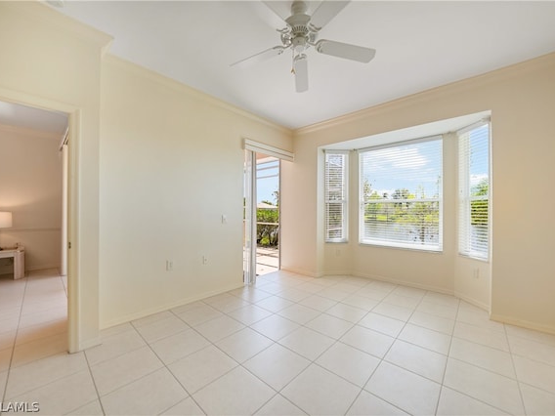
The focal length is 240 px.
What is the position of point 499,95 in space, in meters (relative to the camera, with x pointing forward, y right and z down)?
(2.72, 2.63, -1.34)

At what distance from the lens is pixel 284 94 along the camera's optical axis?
3.30 metres

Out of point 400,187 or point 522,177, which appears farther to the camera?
point 400,187

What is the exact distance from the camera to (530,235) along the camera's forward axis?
2520 millimetres

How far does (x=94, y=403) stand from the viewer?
5.19ft

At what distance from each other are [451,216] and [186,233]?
398 centimetres

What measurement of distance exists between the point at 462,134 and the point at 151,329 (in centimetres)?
484

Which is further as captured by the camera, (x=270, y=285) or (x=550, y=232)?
(x=270, y=285)

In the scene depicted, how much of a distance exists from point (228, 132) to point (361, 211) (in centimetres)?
287

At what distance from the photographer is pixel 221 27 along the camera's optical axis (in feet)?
6.96

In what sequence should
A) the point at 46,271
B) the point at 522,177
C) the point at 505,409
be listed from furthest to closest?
1. the point at 46,271
2. the point at 522,177
3. the point at 505,409

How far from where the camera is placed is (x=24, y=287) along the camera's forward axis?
12.8ft

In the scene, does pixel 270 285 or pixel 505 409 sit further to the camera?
pixel 270 285

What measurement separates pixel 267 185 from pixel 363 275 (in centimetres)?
432

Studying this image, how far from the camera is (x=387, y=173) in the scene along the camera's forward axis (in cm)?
428

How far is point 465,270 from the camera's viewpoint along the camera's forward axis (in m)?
3.35

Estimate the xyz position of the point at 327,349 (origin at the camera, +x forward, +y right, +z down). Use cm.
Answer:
(220, 48, 133)

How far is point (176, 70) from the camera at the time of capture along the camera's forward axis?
2.82 metres

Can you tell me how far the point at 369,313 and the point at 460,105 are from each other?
292 cm

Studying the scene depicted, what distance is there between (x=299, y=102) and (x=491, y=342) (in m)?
3.67

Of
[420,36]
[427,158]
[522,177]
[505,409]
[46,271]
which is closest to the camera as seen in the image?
[505,409]

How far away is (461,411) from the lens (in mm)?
1482

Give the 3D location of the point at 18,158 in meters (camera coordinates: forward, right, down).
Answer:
(4.77, -5.13, -0.98)
